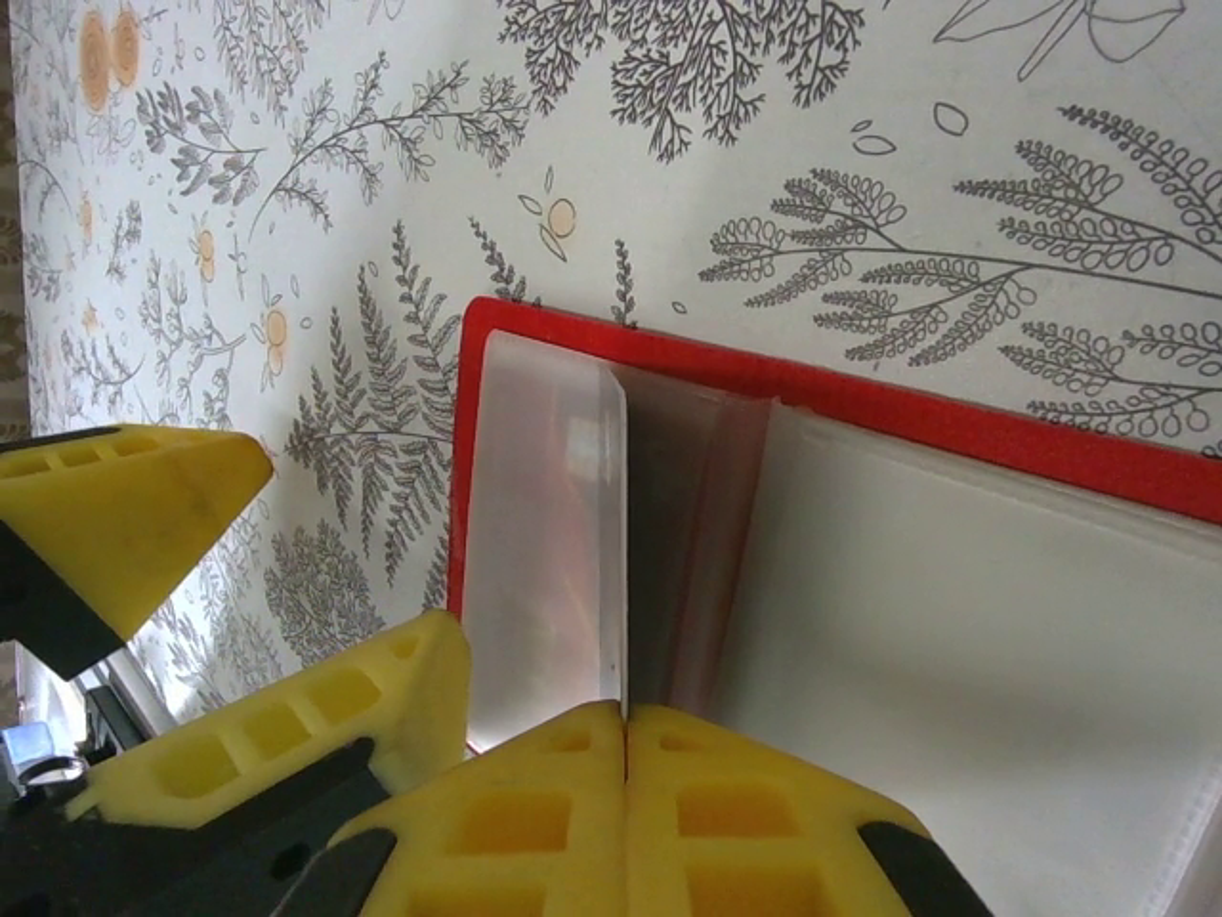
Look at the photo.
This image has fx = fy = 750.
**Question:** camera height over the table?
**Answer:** 104 mm

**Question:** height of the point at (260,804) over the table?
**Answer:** 62 mm

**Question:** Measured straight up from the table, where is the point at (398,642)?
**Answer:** 30 mm

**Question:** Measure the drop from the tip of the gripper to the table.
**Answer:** 35 mm

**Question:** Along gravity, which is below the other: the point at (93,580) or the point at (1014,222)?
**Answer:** The point at (1014,222)

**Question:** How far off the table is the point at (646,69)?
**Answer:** 0 mm

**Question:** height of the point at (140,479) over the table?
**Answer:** 42 mm

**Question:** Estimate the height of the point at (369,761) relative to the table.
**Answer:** 47 mm

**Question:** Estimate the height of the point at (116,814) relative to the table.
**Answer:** 77 mm

